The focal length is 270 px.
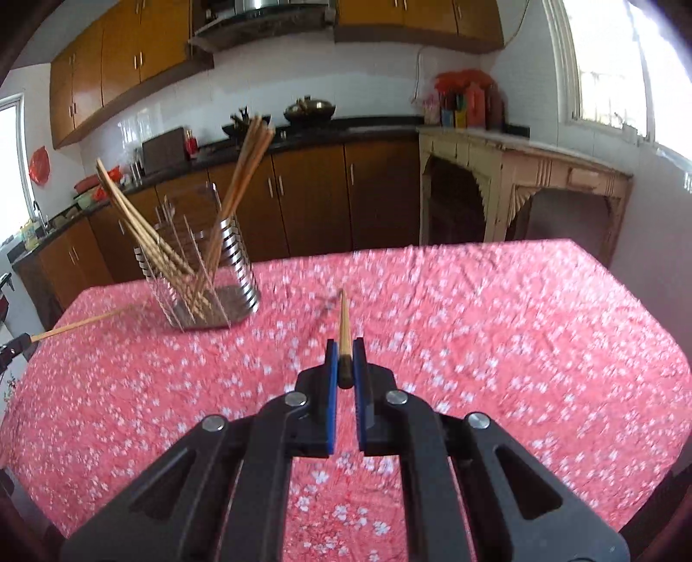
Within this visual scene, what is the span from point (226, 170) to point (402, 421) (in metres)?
1.480

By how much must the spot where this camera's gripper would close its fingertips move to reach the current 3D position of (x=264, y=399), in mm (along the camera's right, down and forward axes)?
(-78, 75, 99)

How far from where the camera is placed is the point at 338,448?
7.28 inches

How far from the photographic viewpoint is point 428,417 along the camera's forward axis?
6.8cm

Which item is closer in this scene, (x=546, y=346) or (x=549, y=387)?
(x=549, y=387)

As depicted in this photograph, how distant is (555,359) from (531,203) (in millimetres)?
1589

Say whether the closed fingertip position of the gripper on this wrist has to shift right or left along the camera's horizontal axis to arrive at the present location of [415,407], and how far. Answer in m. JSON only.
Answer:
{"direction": "right", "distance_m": 0.021}

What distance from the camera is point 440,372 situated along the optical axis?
23.8cm

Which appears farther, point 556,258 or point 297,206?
point 297,206

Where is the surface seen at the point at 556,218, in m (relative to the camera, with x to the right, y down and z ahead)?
(1.228, -0.368, 1.152)

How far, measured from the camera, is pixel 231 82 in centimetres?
135.7

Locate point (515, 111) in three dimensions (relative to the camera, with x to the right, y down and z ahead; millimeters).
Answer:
(1134, -1134, 1219)

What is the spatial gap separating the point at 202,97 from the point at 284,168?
105.6cm

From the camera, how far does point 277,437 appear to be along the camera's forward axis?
6.2 centimetres

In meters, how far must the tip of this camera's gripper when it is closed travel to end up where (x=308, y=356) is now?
0.154

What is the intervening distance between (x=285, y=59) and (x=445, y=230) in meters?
1.573

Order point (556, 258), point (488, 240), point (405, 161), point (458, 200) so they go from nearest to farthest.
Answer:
1. point (556, 258)
2. point (488, 240)
3. point (458, 200)
4. point (405, 161)

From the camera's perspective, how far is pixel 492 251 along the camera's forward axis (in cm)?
42.5

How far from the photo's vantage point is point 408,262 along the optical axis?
41.2 centimetres

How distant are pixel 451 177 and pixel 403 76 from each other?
934mm

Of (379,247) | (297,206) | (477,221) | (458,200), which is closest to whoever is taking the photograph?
(477,221)

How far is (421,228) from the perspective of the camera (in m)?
1.464

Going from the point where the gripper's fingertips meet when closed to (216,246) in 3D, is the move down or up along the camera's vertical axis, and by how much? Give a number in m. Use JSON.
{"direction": "up", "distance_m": 0.076}

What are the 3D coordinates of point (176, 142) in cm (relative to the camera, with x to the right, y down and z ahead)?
(-125.7, -104.7, 148.6)

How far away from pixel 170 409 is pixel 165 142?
6.887 ft

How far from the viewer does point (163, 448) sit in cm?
17.1

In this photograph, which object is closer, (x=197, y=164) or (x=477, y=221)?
(x=477, y=221)
